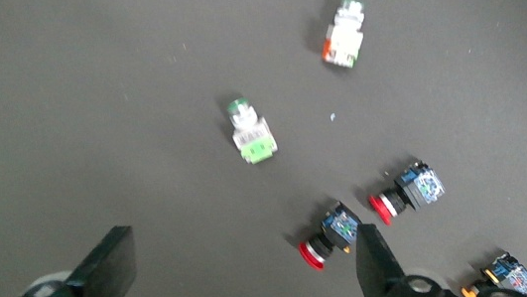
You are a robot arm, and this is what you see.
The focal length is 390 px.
How much farther forward along the tool axis is the green buttons at 250,132 than the fingertips (centimetres)?
roughly 24.1 cm
Which direction, up or down in its own view, must the hand go to point right at the green buttons at 250,132?
up
